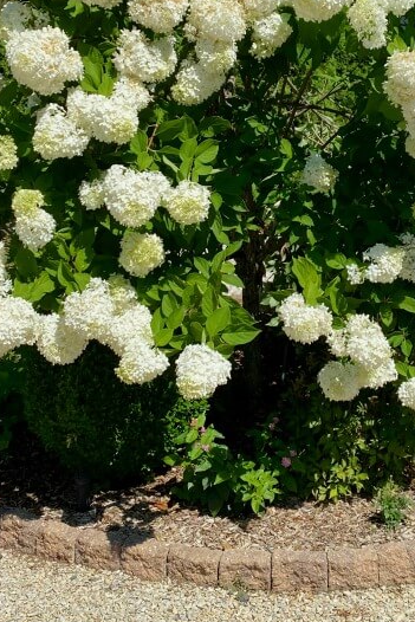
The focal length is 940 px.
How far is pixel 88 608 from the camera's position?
3179mm

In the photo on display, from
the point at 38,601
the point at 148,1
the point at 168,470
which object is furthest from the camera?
the point at 168,470

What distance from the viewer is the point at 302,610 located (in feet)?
10.2

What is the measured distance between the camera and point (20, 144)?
2997mm

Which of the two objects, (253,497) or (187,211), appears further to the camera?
(253,497)

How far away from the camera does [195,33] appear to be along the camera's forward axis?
9.24 ft

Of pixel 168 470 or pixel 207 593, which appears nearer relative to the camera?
pixel 207 593

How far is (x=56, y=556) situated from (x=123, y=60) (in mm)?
1747

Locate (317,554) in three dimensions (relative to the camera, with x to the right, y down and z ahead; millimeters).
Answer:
(368, 791, 3227)

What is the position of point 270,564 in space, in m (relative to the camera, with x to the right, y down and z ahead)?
(0.21, 0.82, 3.22)

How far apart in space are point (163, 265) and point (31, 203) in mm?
465

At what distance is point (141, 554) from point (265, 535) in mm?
429

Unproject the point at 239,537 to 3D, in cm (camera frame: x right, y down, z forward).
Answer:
(12, 77, 340)

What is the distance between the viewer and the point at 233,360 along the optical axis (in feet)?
14.2

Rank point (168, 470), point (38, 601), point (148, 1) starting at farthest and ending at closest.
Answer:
point (168, 470) > point (38, 601) > point (148, 1)

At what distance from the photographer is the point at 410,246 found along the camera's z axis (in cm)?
308

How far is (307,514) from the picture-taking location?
11.5ft

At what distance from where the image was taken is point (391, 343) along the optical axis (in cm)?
313

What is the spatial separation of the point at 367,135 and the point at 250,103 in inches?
18.3

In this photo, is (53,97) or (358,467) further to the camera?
(358,467)

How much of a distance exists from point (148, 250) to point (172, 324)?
0.84 ft

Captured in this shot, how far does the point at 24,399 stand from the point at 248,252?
1.00 m

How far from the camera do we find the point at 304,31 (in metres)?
2.88
